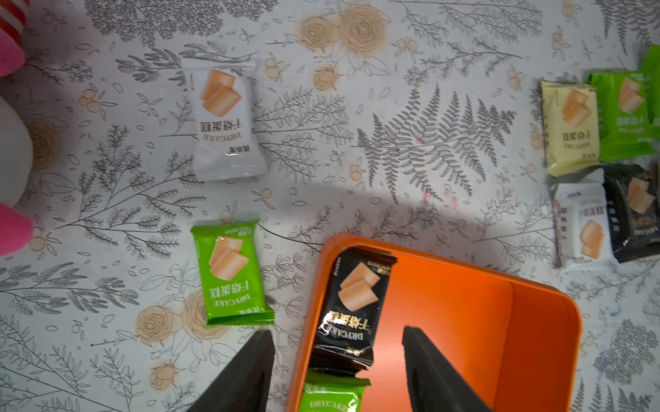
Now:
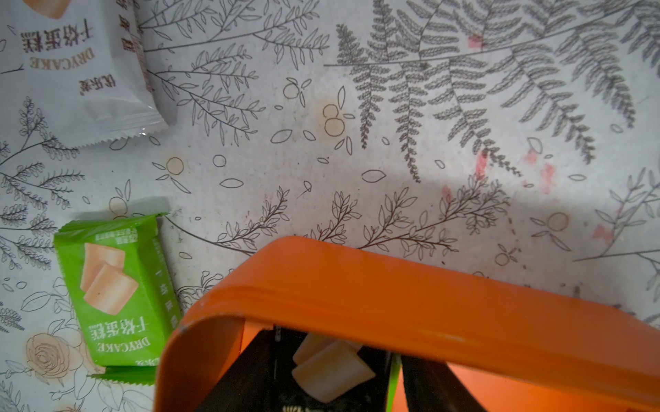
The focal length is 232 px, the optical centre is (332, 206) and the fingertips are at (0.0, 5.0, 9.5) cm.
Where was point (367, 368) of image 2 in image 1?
[374, 296]
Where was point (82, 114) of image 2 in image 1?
[222, 163]
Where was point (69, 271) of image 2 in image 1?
[203, 253]
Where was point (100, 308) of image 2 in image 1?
[219, 276]
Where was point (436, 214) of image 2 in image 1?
[406, 220]
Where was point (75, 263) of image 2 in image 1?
[208, 248]
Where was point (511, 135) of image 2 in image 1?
[437, 183]
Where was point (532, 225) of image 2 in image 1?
[450, 225]
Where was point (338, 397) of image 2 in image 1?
[358, 309]
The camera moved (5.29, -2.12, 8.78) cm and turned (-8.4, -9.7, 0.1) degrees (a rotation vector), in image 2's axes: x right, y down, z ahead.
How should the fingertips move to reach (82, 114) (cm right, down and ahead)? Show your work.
In image 1: (222, 163)
Lens distortion: small
With the camera's turn undone = (222, 163) rotated by (8.4, 9.7, -0.1) degrees = (264, 131)
Disparity in x = 264 - 82 = 182 px
Pixels from centre = 264 - 332 = -68 px
Depth = (focal length * move right - pixels from centre * move ahead) / disparity = (232 * 5.29 - (-68) * 8.78) / 182 = (1227.28 - (-597.04)) / 182 = 1824.32 / 182 = 10.0 cm
Right of the camera: about -10.9 cm
Down from the camera: about -3.8 cm
From the fingertips = (right, down, depth) - fingertips = (-10.9, -3.8, 10.0) - (0.0, 5.0, 9.5) = (-10.9, -8.8, 0.5) cm
If I closed now, would that point be between the fingertips? no
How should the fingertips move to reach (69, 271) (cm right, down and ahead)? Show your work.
In image 1: (203, 253)
Lens distortion: small
With the camera's turn undone = (203, 253) rotated by (8.4, 9.7, -0.1) degrees = (252, 216)
Disparity in x = 252 - 69 = 183 px
Pixels from centre = 252 - 332 = -80 px
Depth = (focal length * move right - pixels from centre * move ahead) / disparity = (232 * 5.29 - (-80) * 8.78) / 183 = (1227.28 - (-702.4)) / 183 = 1929.68 / 183 = 10.5 cm
Right of the camera: about -12.0 cm
Down from the camera: about 2.8 cm
From the fingertips = (right, down, depth) - fingertips = (-12.0, 2.8, 10.5) - (0.0, 5.0, 9.5) = (-12.0, -2.2, 1.0) cm
If I closed now, would that point be between the fingertips? no
